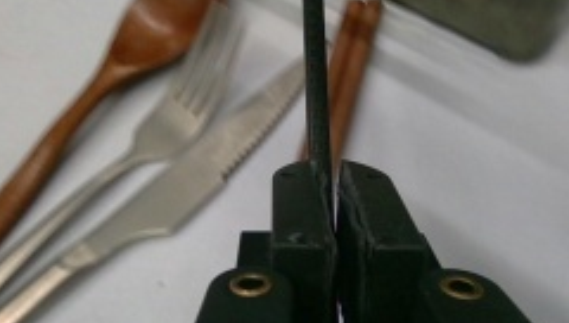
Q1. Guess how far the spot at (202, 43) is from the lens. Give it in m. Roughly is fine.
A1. About 0.20 m.

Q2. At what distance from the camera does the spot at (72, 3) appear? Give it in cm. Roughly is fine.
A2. About 24 cm.

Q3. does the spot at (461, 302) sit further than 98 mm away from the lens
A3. No.

